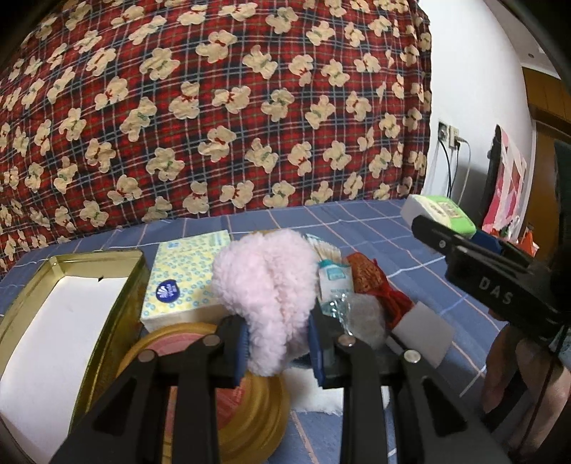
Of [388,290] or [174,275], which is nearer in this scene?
[174,275]

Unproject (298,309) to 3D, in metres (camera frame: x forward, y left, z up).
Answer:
(0.098, -0.009, -0.030)

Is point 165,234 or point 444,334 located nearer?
point 444,334

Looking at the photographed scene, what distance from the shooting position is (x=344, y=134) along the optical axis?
46.0 cm

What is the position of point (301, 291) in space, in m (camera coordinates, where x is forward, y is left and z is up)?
(0.102, -0.010, -0.023)

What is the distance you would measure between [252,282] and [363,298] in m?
0.116

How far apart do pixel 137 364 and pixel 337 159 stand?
53.4cm

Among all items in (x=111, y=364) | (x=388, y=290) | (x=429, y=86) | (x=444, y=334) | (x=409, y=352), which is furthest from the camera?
(x=429, y=86)

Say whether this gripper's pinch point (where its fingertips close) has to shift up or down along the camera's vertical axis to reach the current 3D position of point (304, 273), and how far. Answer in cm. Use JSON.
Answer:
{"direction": "up", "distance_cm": 2.0}

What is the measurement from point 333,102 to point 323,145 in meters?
0.110

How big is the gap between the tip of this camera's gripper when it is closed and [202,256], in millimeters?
112

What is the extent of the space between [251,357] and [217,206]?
16.04 inches

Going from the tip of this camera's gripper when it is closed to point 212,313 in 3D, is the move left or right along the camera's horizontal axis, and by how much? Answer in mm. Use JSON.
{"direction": "left", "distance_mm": 53}

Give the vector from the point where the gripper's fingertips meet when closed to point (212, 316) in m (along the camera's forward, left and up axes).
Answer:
(0.034, 0.053, -0.024)

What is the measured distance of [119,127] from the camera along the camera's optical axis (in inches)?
11.02

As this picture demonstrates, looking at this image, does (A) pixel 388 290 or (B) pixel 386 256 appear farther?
(B) pixel 386 256

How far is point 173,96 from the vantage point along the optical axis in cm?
29.5

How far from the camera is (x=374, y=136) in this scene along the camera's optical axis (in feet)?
1.607

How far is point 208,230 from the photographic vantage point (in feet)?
1.264

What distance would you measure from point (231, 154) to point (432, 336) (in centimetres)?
43.5

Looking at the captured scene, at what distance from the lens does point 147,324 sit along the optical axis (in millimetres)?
145

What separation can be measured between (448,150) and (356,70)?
1.687 feet

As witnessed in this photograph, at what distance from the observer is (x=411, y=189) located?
0.574 metres

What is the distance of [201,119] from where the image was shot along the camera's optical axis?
1.125 feet

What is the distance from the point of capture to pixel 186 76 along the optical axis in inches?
11.17

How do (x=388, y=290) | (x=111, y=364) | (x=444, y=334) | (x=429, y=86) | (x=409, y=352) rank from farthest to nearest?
1. (x=429, y=86)
2. (x=388, y=290)
3. (x=444, y=334)
4. (x=111, y=364)
5. (x=409, y=352)

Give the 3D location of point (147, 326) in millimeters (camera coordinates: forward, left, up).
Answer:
(146, 107, -67)
